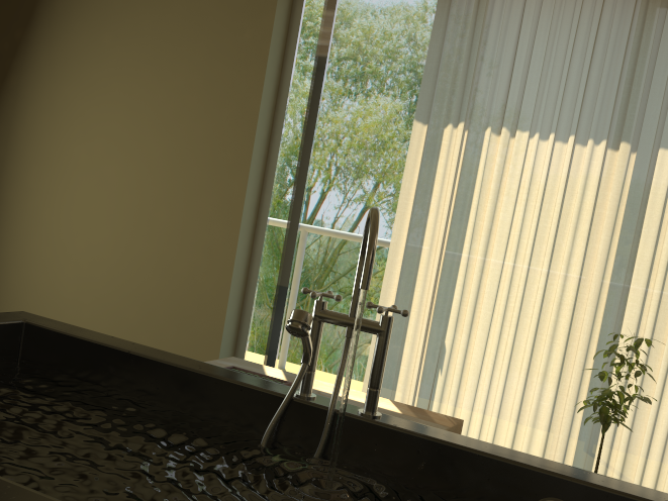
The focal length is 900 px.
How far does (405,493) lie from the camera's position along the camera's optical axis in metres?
1.85

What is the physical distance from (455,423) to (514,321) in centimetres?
65

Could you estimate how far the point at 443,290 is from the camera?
4.15 m

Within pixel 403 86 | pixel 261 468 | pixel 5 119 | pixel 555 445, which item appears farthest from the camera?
pixel 5 119

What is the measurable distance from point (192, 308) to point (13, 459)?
3120mm

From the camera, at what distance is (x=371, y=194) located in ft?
14.9

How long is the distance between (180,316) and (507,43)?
217 cm

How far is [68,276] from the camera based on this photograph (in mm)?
5096

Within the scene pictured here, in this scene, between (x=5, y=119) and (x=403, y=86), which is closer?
(x=403, y=86)

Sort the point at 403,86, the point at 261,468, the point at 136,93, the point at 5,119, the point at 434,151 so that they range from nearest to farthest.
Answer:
the point at 261,468 < the point at 434,151 < the point at 403,86 < the point at 136,93 < the point at 5,119

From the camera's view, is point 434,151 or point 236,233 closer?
point 434,151

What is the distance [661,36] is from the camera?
3.79m

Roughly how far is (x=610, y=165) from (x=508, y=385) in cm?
104

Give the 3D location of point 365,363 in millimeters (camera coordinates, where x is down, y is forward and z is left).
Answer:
(569, 4524, -157)

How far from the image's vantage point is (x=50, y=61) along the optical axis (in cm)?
517

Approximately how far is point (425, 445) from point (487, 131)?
2432 mm

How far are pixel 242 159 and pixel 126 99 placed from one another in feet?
2.71

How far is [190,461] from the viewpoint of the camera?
180 centimetres

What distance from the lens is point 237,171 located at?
4646 millimetres

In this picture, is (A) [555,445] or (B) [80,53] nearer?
(A) [555,445]

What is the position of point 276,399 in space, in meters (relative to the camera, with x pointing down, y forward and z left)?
(0.34, 2.05, 0.13)

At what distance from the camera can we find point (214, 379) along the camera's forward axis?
6.93ft

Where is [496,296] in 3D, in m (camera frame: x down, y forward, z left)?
(0.21, 4.04, -0.72)
